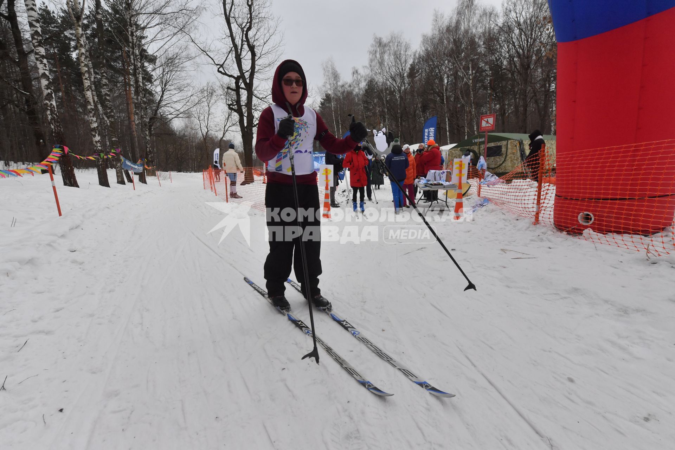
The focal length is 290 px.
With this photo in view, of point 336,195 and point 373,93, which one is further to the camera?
point 373,93

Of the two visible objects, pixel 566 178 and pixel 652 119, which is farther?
pixel 566 178

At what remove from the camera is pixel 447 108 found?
29.7 m

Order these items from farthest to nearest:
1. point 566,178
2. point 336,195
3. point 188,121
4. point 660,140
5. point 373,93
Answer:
point 188,121, point 373,93, point 336,195, point 566,178, point 660,140

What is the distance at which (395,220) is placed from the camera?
6727 mm

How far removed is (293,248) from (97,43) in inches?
949

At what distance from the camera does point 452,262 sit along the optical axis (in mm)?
3799

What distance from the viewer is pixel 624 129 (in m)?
3.51

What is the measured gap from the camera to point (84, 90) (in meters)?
10.8

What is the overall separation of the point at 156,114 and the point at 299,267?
27.6 metres

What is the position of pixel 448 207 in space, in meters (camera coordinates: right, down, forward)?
(2.90, -0.46, 7.53)

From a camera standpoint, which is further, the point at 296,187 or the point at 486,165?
the point at 486,165

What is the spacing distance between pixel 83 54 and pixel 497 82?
105ft

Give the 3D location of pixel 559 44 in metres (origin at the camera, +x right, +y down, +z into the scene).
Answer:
(3.10, -2.51, 4.02)

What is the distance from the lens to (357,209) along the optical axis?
26.9 feet

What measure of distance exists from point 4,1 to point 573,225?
22.0 metres

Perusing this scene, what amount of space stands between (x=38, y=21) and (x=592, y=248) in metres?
13.9

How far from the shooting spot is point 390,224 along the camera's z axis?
6.36 meters

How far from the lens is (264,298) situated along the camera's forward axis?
3.05 metres

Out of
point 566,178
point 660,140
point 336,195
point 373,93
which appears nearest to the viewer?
point 660,140

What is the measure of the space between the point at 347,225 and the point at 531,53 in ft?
86.3

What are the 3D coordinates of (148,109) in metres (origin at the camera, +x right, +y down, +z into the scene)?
(-17.28, -10.59, 26.31)

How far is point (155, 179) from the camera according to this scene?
77.8 ft
